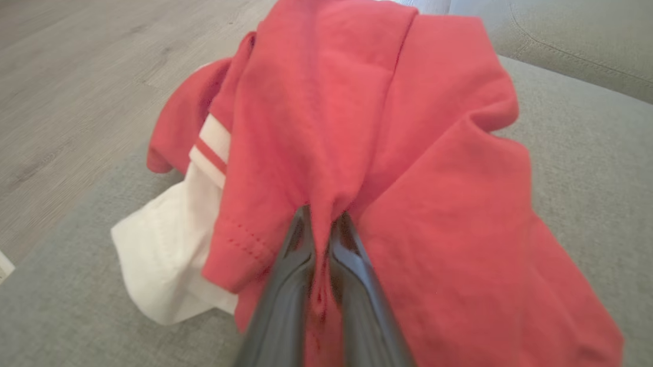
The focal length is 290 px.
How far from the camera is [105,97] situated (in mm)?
686

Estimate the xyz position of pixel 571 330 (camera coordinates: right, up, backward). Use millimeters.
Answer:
(77, -46, -87)

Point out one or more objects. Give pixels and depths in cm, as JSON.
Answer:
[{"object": "garment", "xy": [415, 140], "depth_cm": 11.1}]

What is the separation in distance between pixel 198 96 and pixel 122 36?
1.027m

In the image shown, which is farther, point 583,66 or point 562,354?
point 583,66

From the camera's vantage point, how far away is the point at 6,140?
57.6 cm

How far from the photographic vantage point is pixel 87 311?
0.104m

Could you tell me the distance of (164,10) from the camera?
0.978 meters

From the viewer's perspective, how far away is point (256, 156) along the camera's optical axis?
0.319 feet

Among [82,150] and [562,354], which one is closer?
[562,354]

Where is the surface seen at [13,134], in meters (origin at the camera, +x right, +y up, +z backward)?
(-0.691, 0.110, -0.587)

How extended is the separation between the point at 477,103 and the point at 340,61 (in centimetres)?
5.7

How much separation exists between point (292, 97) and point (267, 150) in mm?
20

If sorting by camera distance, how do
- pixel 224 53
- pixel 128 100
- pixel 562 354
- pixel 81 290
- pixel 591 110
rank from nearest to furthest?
pixel 562 354
pixel 81 290
pixel 591 110
pixel 128 100
pixel 224 53

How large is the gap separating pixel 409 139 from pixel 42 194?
0.698 m

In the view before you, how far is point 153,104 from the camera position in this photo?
27.12 inches

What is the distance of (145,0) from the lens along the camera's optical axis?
1.015 meters

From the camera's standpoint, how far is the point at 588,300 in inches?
3.65
